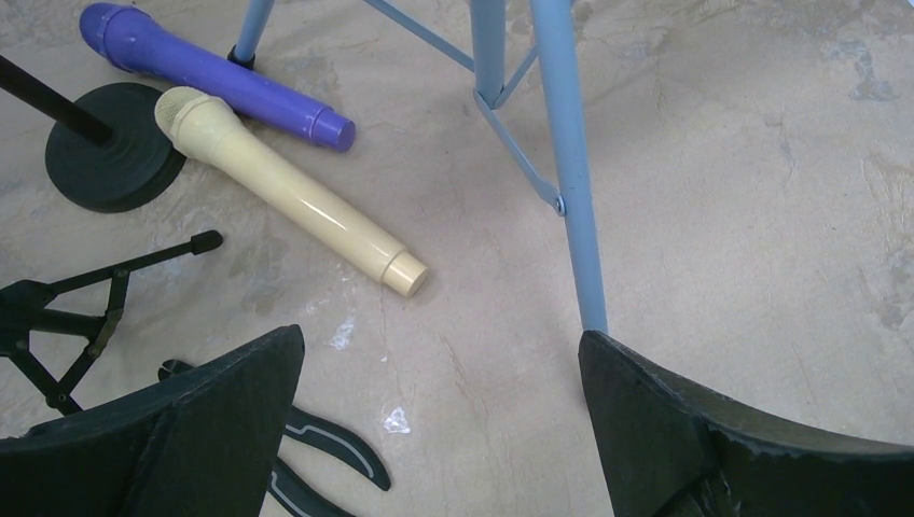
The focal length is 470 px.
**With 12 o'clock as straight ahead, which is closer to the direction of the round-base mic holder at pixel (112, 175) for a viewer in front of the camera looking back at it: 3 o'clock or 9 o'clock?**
3 o'clock

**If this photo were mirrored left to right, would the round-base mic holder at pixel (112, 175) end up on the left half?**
No

